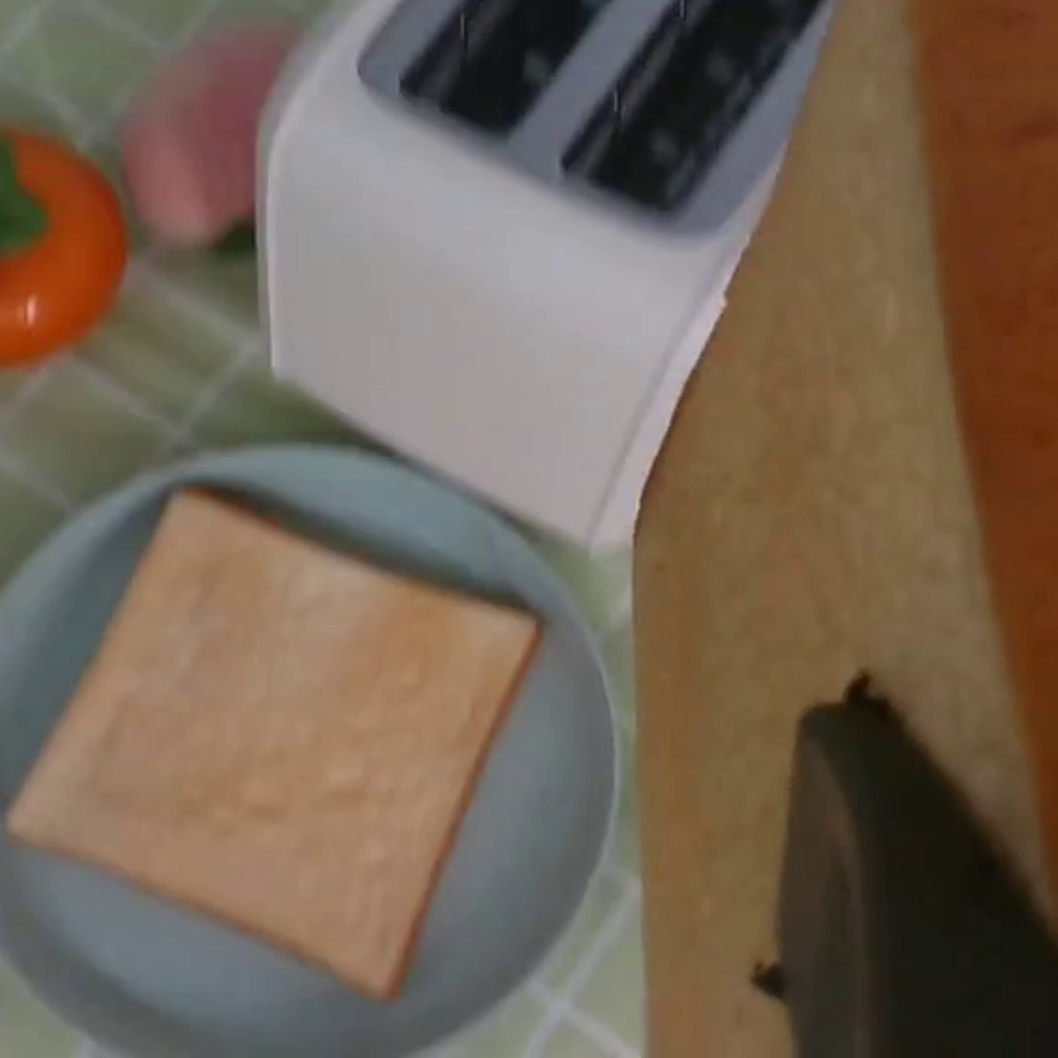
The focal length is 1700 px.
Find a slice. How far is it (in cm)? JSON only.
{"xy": [267, 745], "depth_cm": 45.9}
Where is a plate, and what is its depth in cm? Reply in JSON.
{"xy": [175, 989], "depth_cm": 46.4}
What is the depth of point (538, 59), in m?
0.40
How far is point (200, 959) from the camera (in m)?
0.47
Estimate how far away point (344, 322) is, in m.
0.44
